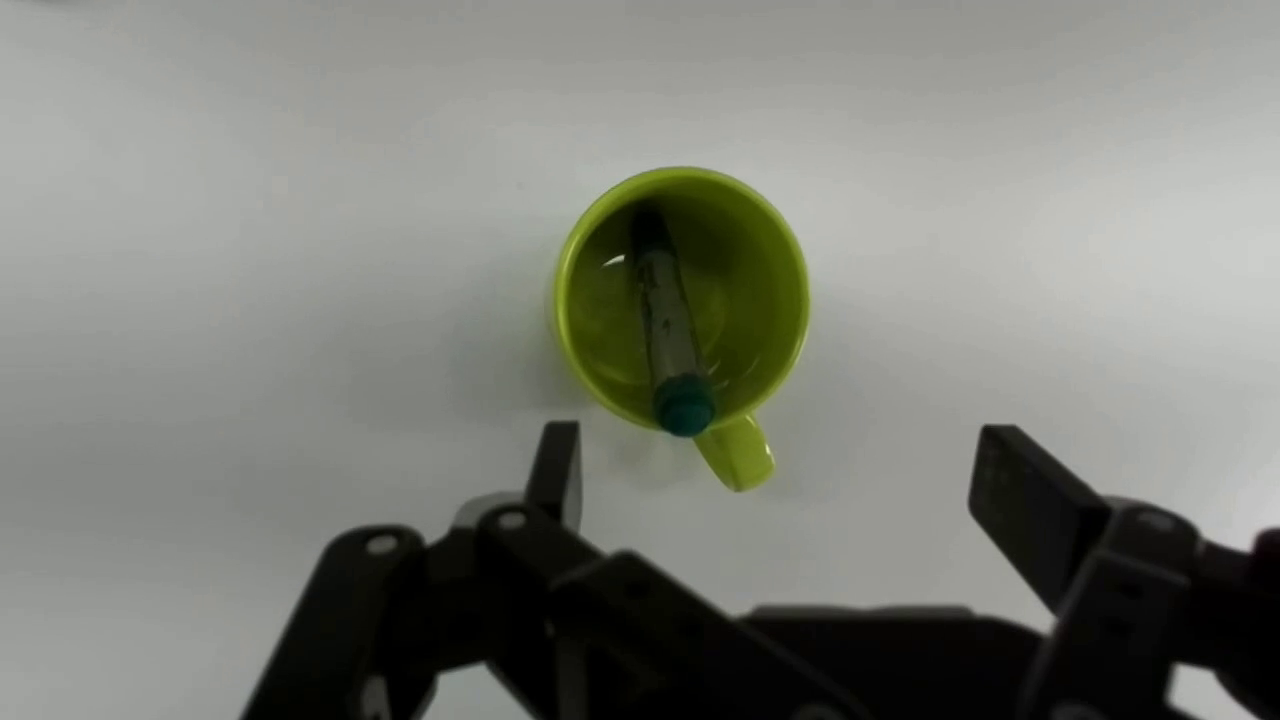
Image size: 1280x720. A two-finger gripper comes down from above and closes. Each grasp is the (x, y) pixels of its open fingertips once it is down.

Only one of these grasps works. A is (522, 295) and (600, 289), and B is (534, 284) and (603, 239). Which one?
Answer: A

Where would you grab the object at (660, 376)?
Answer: [[531, 241], [604, 282]]

